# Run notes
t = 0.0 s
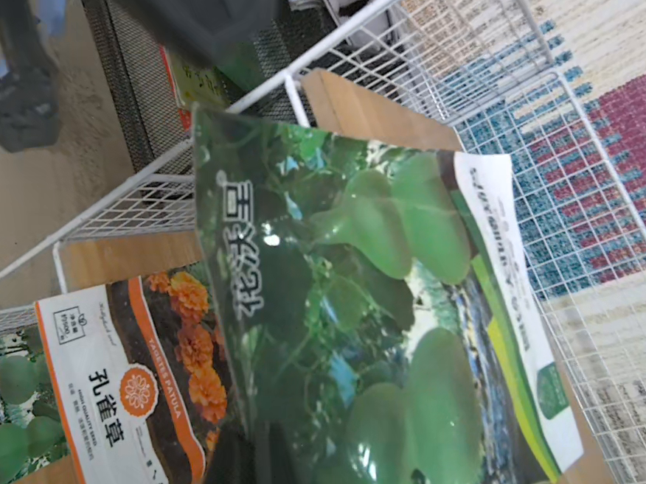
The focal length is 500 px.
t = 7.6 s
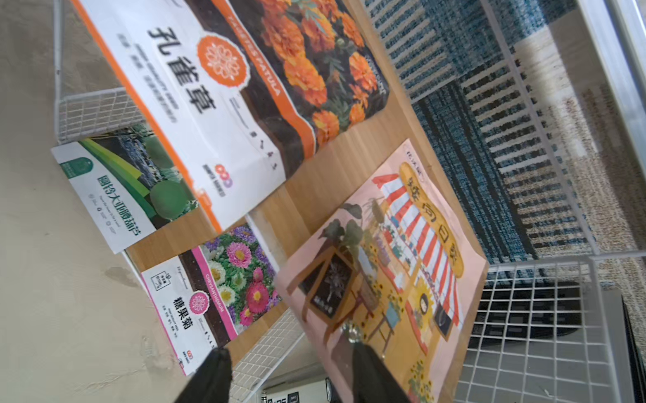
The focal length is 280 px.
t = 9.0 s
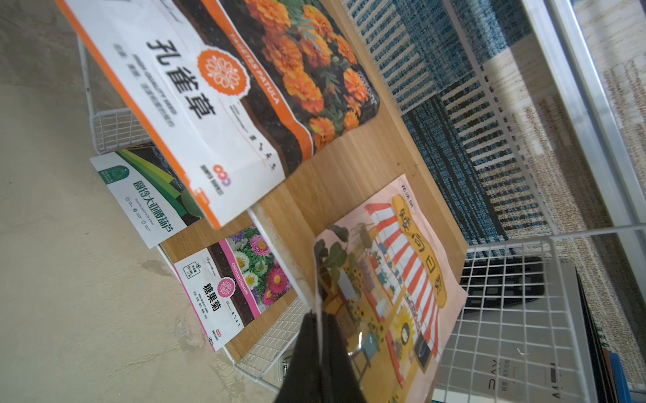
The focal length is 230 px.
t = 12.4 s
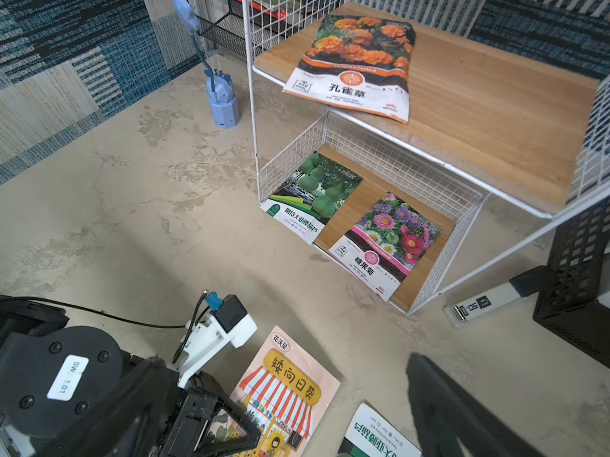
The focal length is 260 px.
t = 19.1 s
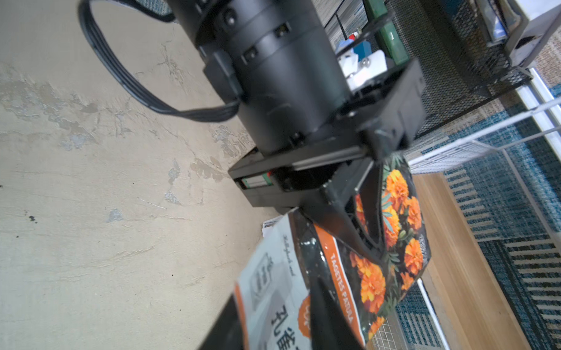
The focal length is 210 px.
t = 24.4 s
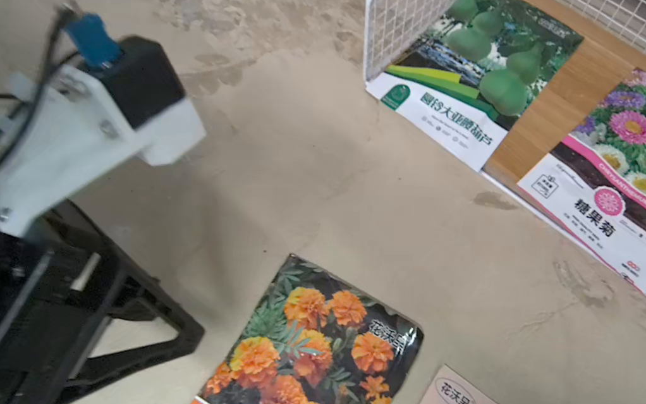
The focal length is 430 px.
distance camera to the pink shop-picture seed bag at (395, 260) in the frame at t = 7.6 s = 16.7 centimeters.
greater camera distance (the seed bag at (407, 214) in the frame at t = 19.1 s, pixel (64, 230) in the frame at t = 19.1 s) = Pixel (64, 230) in the frame at t = 19.1 s.
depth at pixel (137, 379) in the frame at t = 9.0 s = 24.3 centimeters.
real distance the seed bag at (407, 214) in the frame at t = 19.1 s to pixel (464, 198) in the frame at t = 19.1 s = 41.7 centimeters.
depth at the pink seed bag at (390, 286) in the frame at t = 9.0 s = 14.4 centimeters.
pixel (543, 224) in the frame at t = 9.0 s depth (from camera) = 35.3 centimeters.
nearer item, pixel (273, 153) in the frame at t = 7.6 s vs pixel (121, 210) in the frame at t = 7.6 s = Pixel (273, 153) in the frame at t = 7.6 s.
